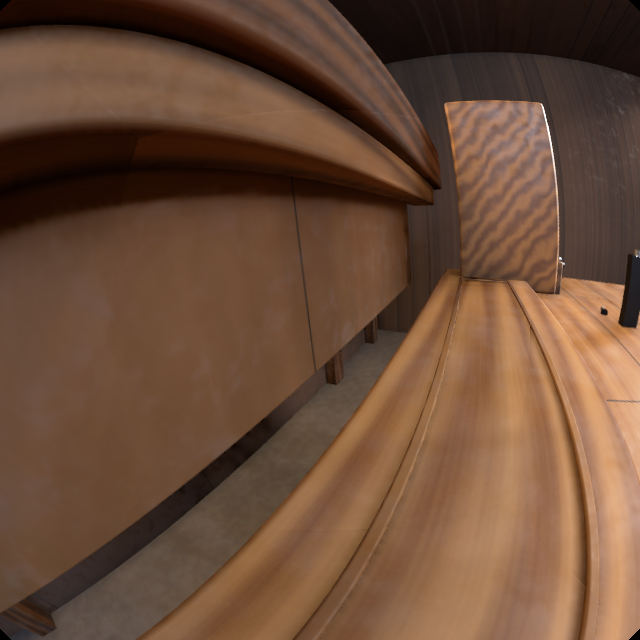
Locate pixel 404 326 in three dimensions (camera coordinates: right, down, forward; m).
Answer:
(0.693, 0.053, 2.125)

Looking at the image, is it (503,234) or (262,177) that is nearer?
(262,177)

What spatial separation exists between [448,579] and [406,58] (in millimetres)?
2479

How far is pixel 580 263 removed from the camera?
1206 mm

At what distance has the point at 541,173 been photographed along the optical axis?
38.0cm

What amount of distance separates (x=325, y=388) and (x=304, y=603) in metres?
1.484

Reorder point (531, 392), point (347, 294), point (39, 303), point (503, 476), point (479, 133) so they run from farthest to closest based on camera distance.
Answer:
point (479, 133) > point (347, 294) > point (531, 392) > point (503, 476) > point (39, 303)

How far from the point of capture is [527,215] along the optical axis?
1.429 ft

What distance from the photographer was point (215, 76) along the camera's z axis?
0.090 metres

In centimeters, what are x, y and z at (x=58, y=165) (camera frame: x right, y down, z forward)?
(-11.6, -6.8, 6.3)

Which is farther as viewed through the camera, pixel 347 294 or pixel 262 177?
pixel 347 294

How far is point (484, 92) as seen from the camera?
3.714ft

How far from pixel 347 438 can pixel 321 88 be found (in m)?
0.253

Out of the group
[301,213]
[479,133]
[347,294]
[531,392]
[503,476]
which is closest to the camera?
[503,476]

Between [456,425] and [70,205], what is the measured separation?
259mm

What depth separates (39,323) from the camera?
0.077 m

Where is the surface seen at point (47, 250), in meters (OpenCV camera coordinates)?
(-0.129, -0.033, 0.077)

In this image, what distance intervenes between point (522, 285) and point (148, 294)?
2.042 feet

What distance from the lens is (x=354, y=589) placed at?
6.8 centimetres

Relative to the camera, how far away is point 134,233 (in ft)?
0.388

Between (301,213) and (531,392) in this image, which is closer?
(531,392)

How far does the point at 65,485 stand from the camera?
79 millimetres

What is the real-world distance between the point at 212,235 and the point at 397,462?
18.5 cm
